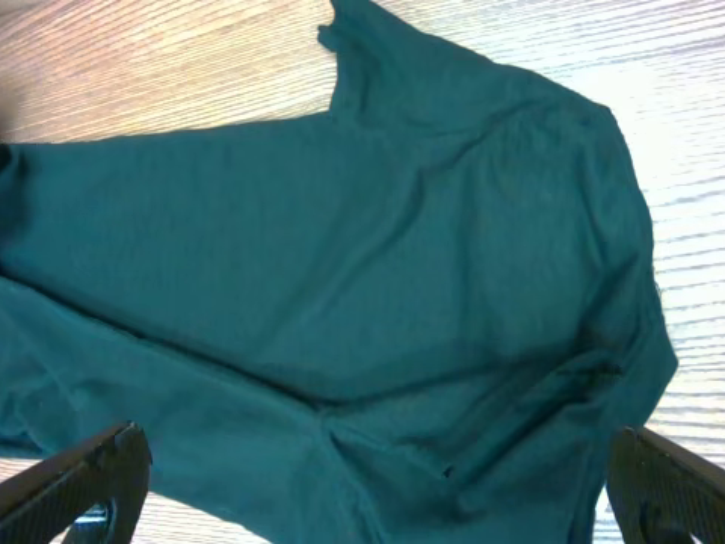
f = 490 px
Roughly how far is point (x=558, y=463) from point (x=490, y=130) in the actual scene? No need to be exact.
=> Approximately 8 inches.
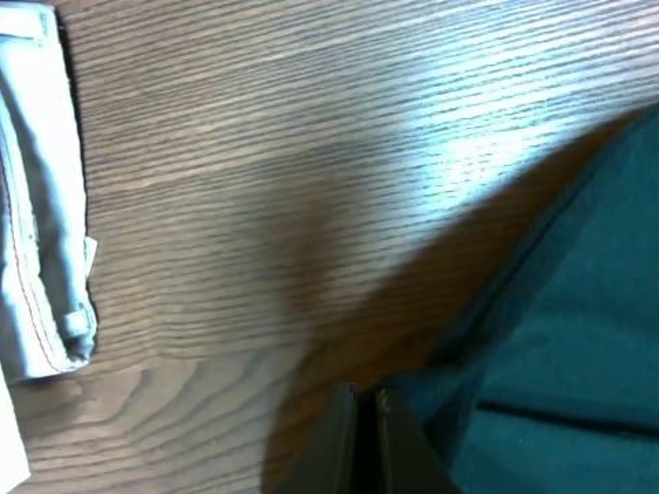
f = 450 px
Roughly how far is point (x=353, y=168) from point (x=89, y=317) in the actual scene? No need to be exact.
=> Approximately 6 inches.
